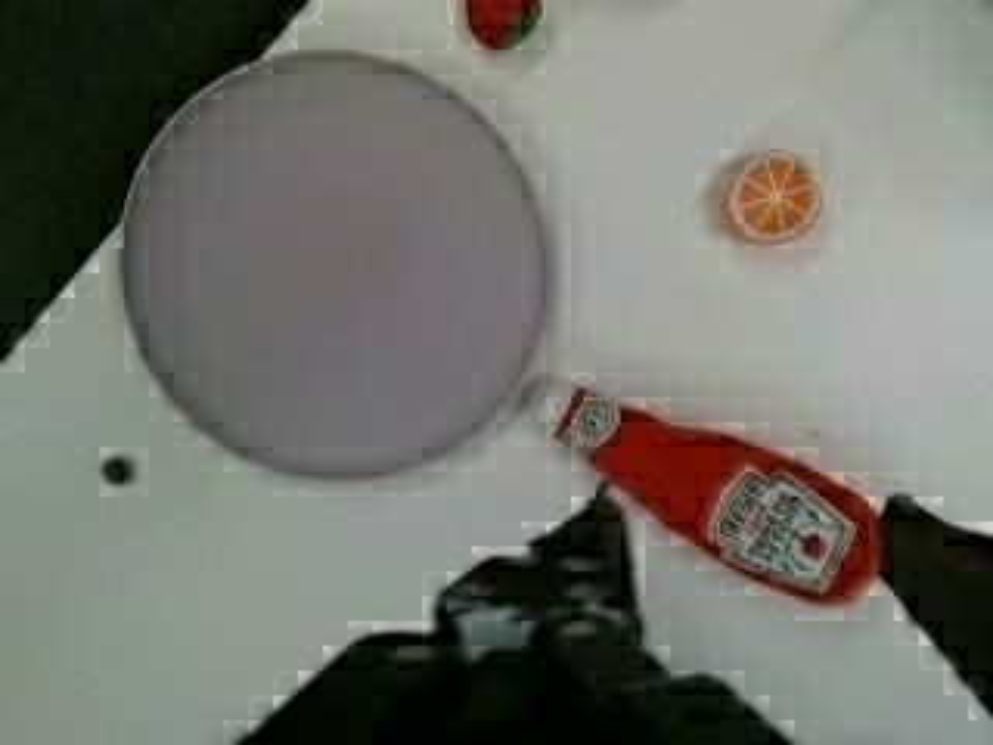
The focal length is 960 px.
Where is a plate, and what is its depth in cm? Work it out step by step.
Pixel: (333, 262)
Edges: (122, 263), (547, 263)
Apparent size = 547 − 122 = 425 px
True size ≈ 24.3 cm
Distance from the camera = focal length × true size / apparent size = 960 × 24.3 / 425 = 54.9 cm
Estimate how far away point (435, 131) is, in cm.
56.2
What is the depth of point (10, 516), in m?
0.564
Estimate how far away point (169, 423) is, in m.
0.570
